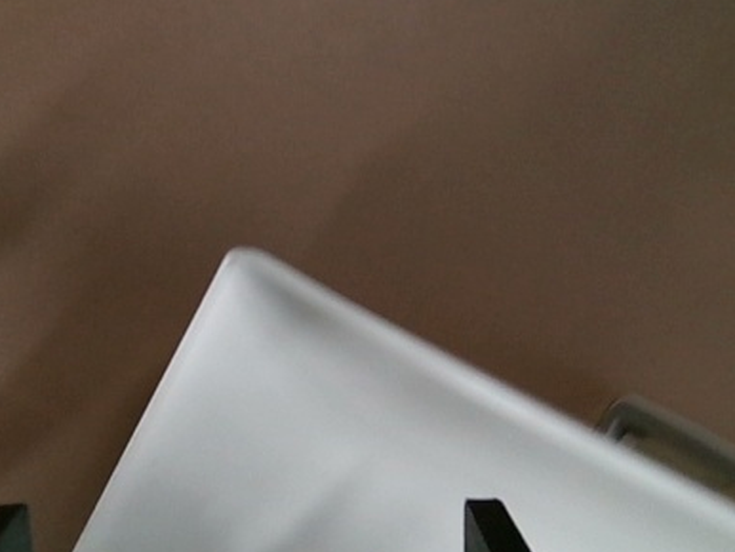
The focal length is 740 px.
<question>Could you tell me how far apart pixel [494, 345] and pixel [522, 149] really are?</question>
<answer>I'd say 10.7 centimetres.</answer>
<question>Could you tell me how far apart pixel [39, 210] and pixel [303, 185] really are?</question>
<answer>I'd say 13.8 centimetres.</answer>
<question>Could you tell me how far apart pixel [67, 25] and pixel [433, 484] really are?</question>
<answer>I'd say 28.0 centimetres.</answer>
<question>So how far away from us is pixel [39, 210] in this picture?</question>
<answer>36.5 centimetres from the camera.</answer>
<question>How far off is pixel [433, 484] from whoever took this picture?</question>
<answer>Its depth is about 27.7 centimetres.</answer>
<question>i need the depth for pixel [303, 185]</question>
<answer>38.6 centimetres or so.</answer>
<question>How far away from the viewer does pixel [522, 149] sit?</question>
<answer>Its depth is about 40.2 centimetres.</answer>
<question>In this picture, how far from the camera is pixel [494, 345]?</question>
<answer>Around 41.4 centimetres.</answer>
